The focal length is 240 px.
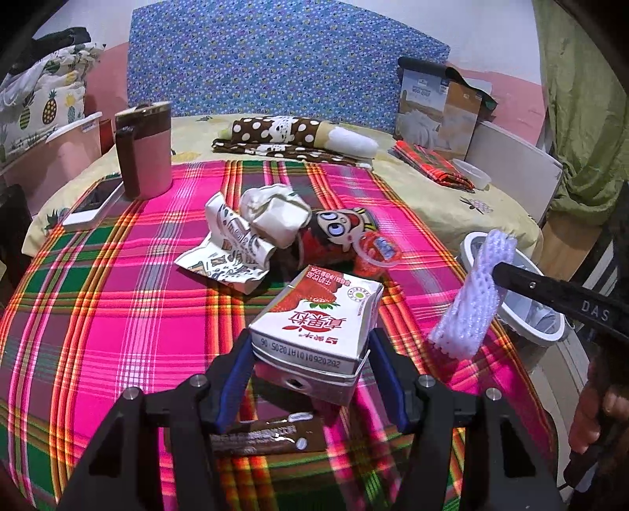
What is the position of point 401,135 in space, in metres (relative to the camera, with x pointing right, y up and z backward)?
(0.546, 0.824, -1.238)

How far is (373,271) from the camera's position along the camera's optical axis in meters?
0.206

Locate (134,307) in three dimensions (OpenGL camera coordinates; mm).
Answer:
(-147, -30, -161)

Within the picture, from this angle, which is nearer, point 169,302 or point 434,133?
point 169,302

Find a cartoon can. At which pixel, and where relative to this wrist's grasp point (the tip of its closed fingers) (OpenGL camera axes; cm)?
(334, 236), offset (1.9, 6.4, -7.1)

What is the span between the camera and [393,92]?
112.8 cm

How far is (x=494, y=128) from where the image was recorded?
0.880 metres

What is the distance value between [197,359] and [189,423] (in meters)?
0.104

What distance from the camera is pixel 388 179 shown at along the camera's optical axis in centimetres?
67.0

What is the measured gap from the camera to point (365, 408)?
139mm

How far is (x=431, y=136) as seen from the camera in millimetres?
1007

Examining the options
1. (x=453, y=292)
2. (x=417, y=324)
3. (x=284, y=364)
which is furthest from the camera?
(x=453, y=292)

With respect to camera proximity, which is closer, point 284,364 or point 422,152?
point 284,364

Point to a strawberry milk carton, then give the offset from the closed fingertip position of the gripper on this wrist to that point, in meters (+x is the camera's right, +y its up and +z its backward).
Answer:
(319, 318), offset (0.004, 0.013, 0.020)

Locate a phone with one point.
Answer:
(94,201)

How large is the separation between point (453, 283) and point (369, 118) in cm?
139.1

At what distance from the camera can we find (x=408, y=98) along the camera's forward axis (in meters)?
1.045

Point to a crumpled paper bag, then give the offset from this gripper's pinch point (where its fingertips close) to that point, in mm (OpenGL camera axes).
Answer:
(240,240), offset (-57, 60, -58)

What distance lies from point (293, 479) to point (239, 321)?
0.386 feet

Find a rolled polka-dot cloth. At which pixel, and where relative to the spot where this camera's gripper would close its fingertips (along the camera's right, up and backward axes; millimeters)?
(291,136), offset (-60, 438, -513)

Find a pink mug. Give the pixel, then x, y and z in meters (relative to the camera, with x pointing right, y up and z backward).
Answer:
(145,157), at (-0.214, 0.146, -0.234)

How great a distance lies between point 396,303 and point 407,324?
0.078ft

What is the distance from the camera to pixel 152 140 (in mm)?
228
